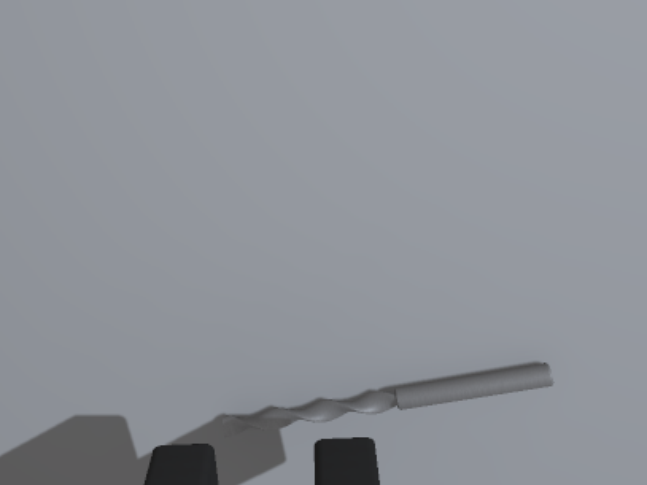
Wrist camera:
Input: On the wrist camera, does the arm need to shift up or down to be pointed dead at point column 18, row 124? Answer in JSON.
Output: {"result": "up"}
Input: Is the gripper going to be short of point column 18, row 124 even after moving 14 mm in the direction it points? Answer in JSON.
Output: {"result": true}
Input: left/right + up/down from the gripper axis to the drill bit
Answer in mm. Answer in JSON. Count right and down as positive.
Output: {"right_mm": 26, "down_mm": -4}
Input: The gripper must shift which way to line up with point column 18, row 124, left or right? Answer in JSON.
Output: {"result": "left"}
